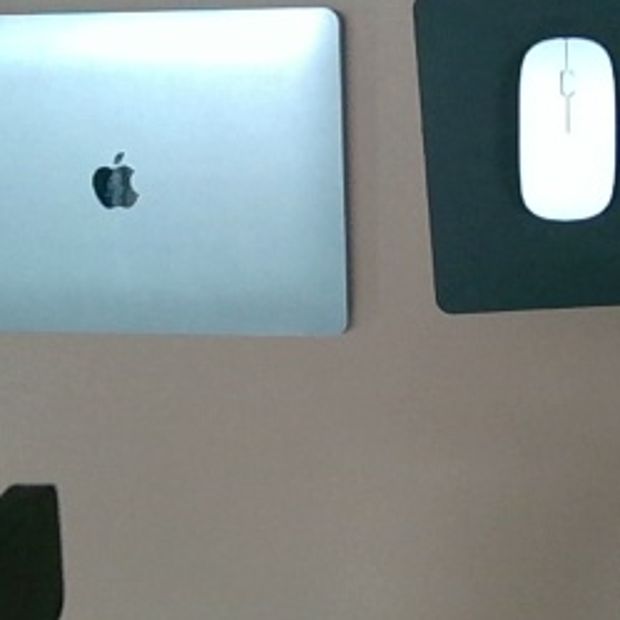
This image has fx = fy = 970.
When sorting by increasing size, is it an error if the white mouse comes later than the silver laptop? -> yes
In a selfie-style mirrored version of this photo, is the white mouse on the left side? -> yes
Project the centers of the silver laptop and the white mouse onto the image's horizontal axis. Which end of the resulting interval, right or left, comes from the silver laptop? -> left
If the white mouse and the silver laptop were each packed in a box cut exactly to size, which box would the silver laptop go into, the bigger box or the smaller box? -> the bigger box
Which image direction, right or left, takes a centred tool toward the silver laptop? -> left
